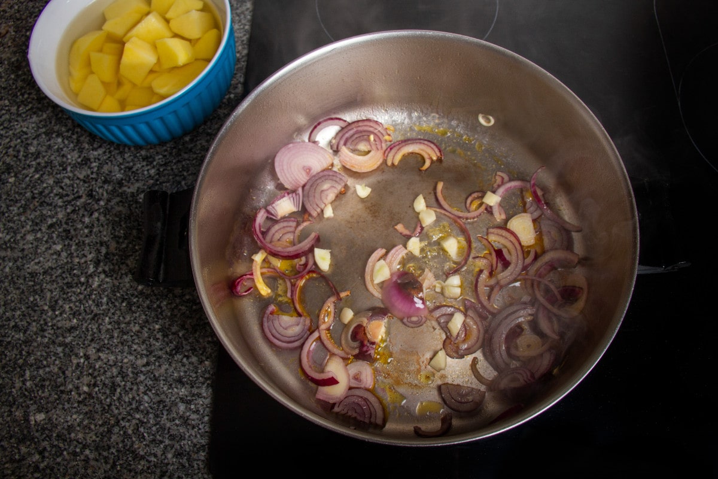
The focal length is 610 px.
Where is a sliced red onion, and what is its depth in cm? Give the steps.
Position in the image: (327, 324)
Edge pixels: (329, 297), (331, 353)
Apparent size = √((331 - 329)² + (353 - 297)²) = 56 px
Physical size ≈ 3.6 cm
Depth = focal length × physical size / apparent size = 610 × 3.6 / 56 = 39.2 cm
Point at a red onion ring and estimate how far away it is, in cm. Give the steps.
Position in the image: (281, 249)
Edge pixels: (252, 227), (309, 252)
Apparent size = √((309 - 252)² + (252 - 227)²) = 62 px
Physical size ≈ 4.1 cm
Depth = focal length × physical size / apparent size = 610 × 4.1 / 62 = 40.3 cm
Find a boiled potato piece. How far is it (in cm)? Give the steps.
Position in the image: (178, 78)
Edge pixels: (154, 90), (207, 61)
Apparent size = √((207 - 154)² + (90 - 61)²) = 60 px
Physical size ≈ 3.8 cm
Depth = focal length × physical size / apparent size = 610 × 3.8 / 60 = 38.6 cm
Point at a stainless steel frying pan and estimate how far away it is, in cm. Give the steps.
Position in the image: (358, 225)
Edge pixels: (189, 236), (624, 171)
Apparent size = √((624 - 189)² + (236 - 171)²) = 440 px
Physical size ≈ 29.3 cm
Depth = focal length × physical size / apparent size = 610 × 29.3 / 440 = 40.6 cm
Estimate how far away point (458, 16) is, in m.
0.460
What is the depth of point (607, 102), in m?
0.436
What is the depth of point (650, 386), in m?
0.370
